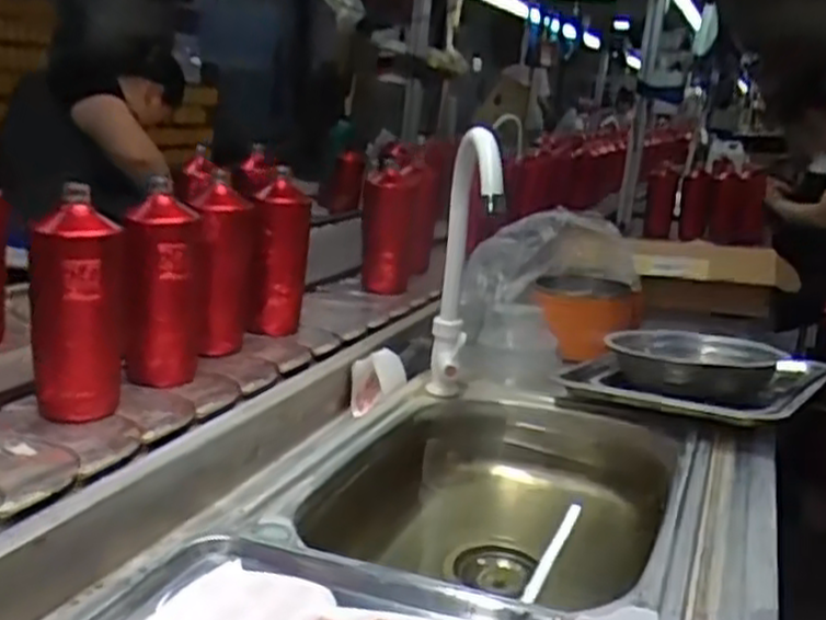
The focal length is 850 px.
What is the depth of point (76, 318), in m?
0.740
